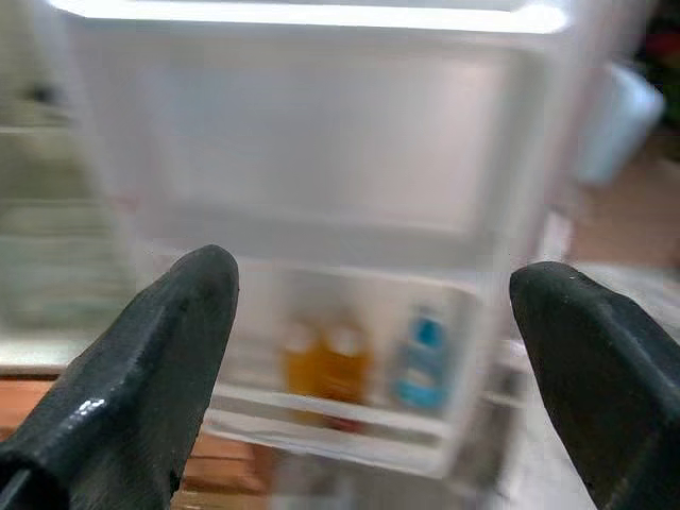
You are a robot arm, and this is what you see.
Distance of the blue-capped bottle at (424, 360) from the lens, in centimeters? 48.5 cm
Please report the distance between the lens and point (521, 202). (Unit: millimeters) 300 mm
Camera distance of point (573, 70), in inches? 9.4 in
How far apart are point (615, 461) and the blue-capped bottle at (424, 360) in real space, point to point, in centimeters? 43.3 cm
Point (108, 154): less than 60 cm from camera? Yep
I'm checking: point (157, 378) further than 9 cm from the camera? Nope
